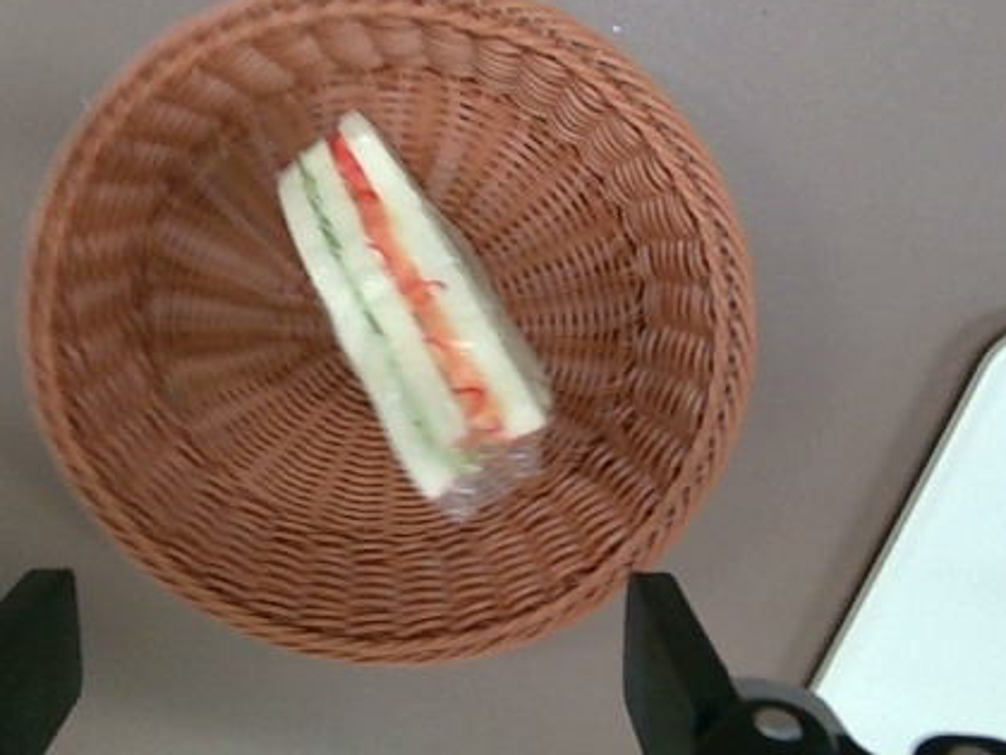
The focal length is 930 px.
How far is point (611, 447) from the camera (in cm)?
42.1
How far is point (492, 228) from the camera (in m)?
0.39
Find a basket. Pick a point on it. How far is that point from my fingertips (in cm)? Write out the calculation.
Where the fingertips would meet: at (359, 586), depth: about 16.3 cm
Basket: at (207, 418), depth: about 42.7 cm
Ahead = object depth - fingertip depth = 42.7 - 16.3 = 26.4 cm
Right of the fingertips: about -8.9 cm
Down from the fingertips: about 0.7 cm
Distance = sqrt(ahead^2 + right^2 + down^2) = sqrt(26.4^2 + (-8.9)^2 + 0.7^2) = 27.9 cm
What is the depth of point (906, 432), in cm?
43.8
